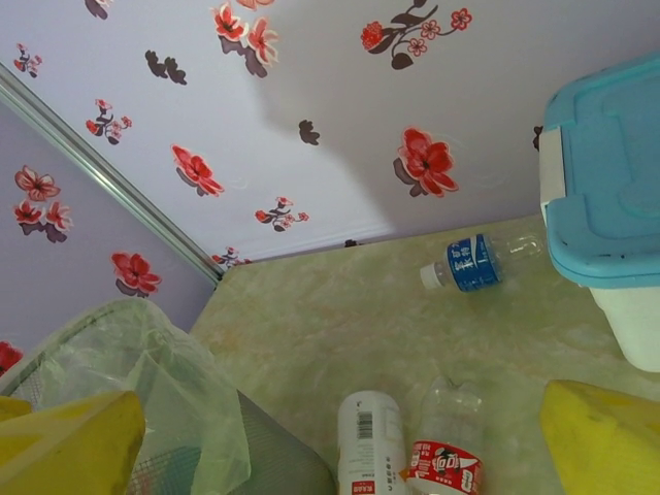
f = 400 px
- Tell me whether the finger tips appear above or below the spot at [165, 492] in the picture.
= Above.
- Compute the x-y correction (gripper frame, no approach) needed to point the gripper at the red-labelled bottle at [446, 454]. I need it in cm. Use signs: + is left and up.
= -9.4, -22.8
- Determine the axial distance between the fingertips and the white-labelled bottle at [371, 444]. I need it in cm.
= 19.5
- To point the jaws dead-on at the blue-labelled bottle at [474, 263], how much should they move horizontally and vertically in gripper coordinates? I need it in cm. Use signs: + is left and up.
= -16.3, -13.9
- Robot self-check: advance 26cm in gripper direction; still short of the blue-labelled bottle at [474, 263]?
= Yes.
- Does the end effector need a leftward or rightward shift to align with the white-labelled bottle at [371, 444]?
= right
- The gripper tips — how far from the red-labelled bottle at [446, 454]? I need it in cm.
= 29.7
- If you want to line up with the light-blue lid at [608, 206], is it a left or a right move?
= right
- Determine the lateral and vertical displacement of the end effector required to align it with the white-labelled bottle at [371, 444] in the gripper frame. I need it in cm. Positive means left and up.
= -3.5, -25.3
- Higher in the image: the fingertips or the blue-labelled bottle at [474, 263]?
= The blue-labelled bottle at [474, 263].
